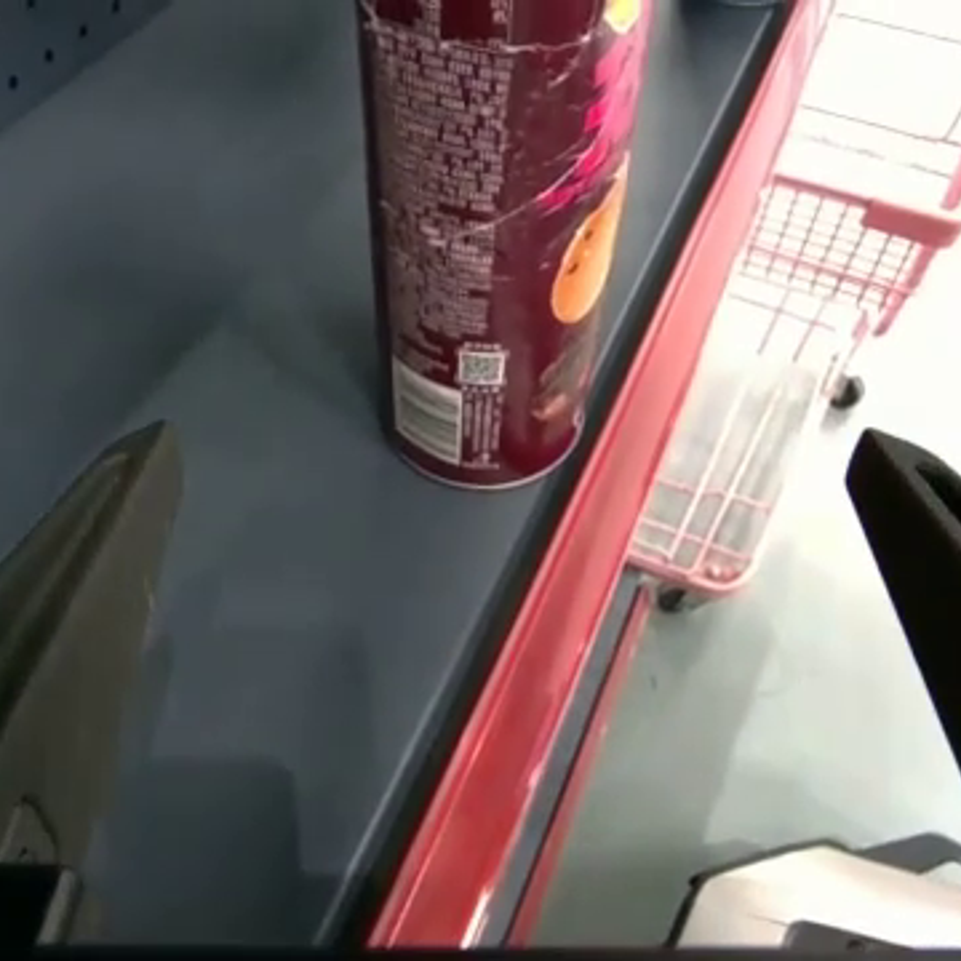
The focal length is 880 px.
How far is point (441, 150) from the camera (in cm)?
18.3
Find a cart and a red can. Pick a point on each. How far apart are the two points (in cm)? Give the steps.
Cart: at (826, 276), depth ≈ 78.7 cm
Red can: at (500, 78), depth ≈ 16.8 cm
Gap across the image ≈ 34.9 cm
Depth gap = 78.7 - 16.8 = 61.9 cm
Total distance = √(gap across the image² + depth gap²) = √(34.9² + 61.9²) = 71.1 cm
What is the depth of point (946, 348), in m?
1.53
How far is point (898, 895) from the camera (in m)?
0.87
